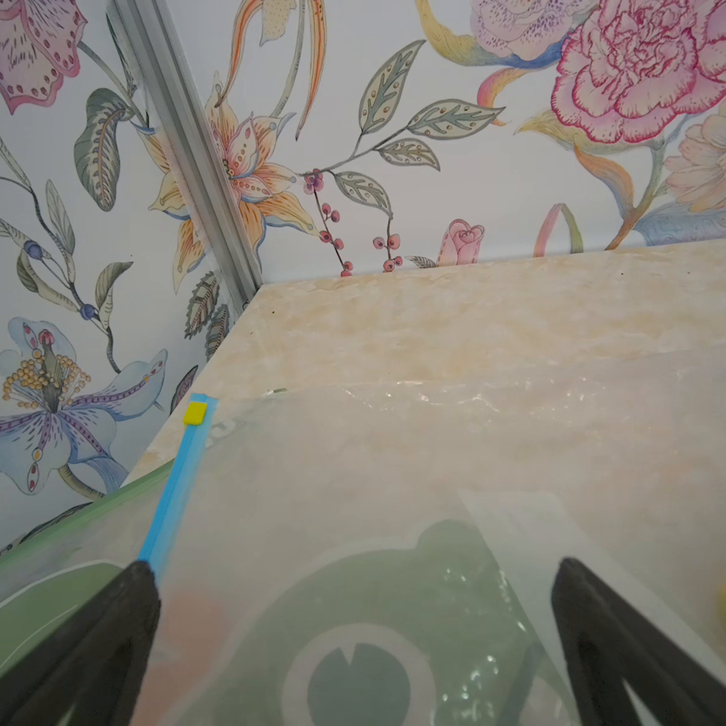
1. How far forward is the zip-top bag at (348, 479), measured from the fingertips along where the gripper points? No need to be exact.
13 cm.
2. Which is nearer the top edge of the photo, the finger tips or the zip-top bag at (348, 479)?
The zip-top bag at (348, 479).
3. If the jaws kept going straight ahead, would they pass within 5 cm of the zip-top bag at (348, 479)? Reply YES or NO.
NO
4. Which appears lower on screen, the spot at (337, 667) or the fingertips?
The spot at (337, 667).
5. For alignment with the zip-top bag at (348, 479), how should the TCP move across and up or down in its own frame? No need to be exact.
Left: 1 cm / down: 9 cm.
